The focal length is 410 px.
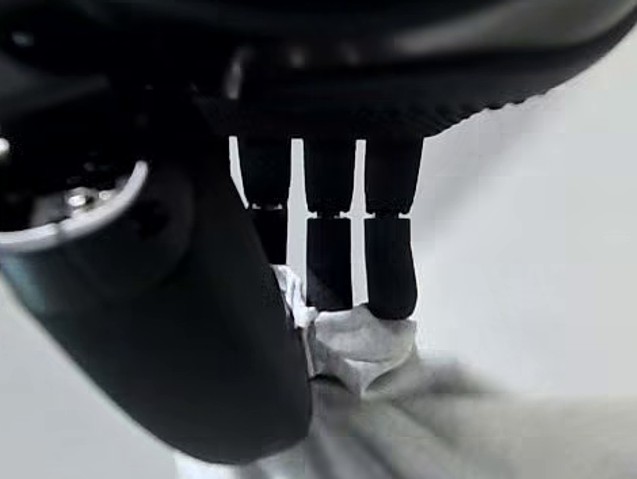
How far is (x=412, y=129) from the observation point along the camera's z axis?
0.08 m

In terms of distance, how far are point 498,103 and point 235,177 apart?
176 mm

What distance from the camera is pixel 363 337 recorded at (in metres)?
0.13

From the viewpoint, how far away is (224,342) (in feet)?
0.20

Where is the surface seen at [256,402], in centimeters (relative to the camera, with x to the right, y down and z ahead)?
(-1.1, 2.9, 7.2)

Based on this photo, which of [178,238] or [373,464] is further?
[373,464]

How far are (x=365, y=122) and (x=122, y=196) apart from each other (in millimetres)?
45

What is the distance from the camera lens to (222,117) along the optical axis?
6.5 cm

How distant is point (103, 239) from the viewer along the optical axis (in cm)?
4.7

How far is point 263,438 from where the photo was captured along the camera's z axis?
0.258 ft

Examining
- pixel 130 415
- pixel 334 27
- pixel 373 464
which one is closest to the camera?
pixel 334 27

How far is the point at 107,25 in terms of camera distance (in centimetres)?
4.4

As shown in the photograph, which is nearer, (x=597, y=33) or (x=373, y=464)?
(x=597, y=33)

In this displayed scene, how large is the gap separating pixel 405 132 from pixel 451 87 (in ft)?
0.07

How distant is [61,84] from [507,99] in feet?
0.22

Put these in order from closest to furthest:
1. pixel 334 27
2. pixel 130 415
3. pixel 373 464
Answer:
pixel 334 27 → pixel 130 415 → pixel 373 464

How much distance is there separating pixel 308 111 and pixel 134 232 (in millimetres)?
34

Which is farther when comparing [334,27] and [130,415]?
[130,415]

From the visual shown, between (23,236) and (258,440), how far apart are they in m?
0.06

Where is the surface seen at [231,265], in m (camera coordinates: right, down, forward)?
(-0.013, 0.004, 0.059)

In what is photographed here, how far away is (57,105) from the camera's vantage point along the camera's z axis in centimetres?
4.7

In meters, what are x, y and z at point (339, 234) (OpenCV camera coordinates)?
(0.007, -0.002, 0.134)

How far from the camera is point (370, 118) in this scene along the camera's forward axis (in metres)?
0.07
